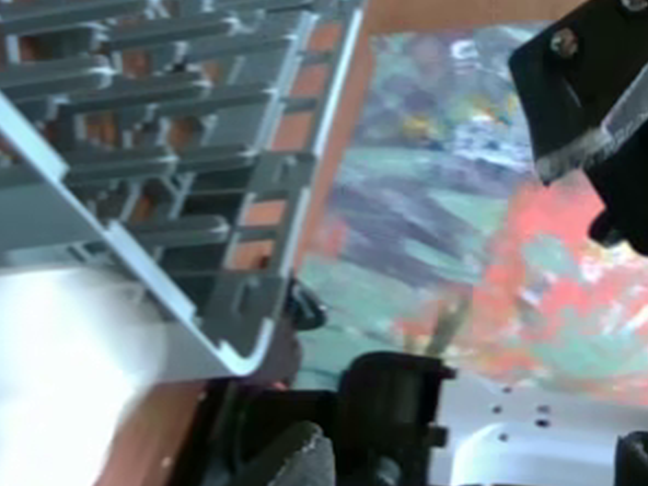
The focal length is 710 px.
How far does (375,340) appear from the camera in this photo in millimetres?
1294

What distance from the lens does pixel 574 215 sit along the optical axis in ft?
3.254

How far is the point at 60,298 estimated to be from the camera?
0.312 meters

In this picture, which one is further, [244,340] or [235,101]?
[235,101]

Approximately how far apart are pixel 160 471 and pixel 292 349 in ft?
0.466

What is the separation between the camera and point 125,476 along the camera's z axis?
0.451m

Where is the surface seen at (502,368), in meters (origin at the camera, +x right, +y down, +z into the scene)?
(0.319, 0.226, 1.248)

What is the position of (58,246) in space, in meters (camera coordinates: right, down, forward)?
(-0.099, 0.001, 0.301)

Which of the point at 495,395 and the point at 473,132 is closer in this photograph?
the point at 495,395

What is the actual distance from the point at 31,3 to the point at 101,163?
0.271 feet

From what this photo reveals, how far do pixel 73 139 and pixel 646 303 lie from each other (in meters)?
0.943

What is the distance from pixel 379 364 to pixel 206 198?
0.154 m

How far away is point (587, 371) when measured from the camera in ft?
3.949

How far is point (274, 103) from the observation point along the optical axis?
19.53 inches

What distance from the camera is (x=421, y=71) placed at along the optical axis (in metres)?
0.895

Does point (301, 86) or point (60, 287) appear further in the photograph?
point (301, 86)

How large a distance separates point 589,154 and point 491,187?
88.6cm

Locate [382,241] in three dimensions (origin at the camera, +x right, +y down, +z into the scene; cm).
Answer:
(9.5, -0.2, 113.1)

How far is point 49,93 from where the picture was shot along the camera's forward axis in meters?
0.331

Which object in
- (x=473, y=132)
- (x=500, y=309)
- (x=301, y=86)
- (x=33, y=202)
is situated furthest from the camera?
(x=500, y=309)

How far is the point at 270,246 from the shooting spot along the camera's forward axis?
477 millimetres

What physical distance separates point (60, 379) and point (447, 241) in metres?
0.849

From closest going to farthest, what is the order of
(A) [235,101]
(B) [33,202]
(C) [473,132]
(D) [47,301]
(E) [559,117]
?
(E) [559,117]
(B) [33,202]
(D) [47,301]
(A) [235,101]
(C) [473,132]
